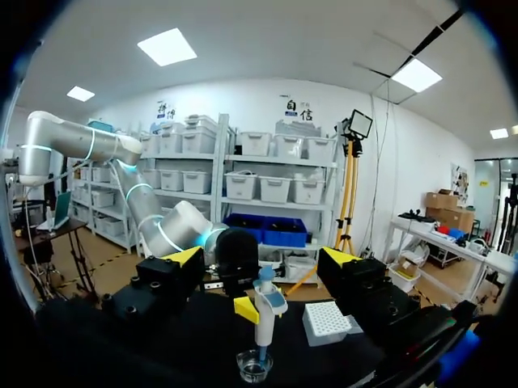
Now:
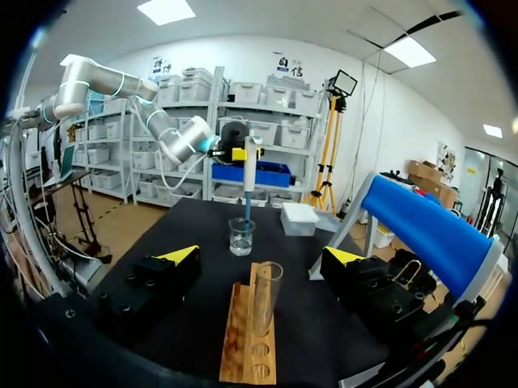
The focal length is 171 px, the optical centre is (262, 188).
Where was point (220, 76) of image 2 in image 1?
[225, 124]
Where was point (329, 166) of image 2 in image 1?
[347, 219]
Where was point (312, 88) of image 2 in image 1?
[323, 132]
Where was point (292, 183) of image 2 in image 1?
[309, 241]
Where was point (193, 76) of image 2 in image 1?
[197, 124]
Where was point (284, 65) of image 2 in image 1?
[292, 108]
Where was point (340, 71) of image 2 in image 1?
[355, 111]
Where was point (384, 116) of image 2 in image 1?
[398, 152]
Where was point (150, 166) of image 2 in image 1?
hidden
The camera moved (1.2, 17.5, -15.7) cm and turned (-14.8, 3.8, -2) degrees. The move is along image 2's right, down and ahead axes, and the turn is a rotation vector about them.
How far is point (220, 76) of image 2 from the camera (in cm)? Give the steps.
Same point in image 1: (225, 124)
Lens distortion: too large to triangulate
Estimated depth ≈ 150.6 cm
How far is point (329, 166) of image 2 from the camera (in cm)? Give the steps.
Same point in image 1: (347, 219)
Lens distortion: too large to triangulate
Estimated depth ≈ 189.2 cm
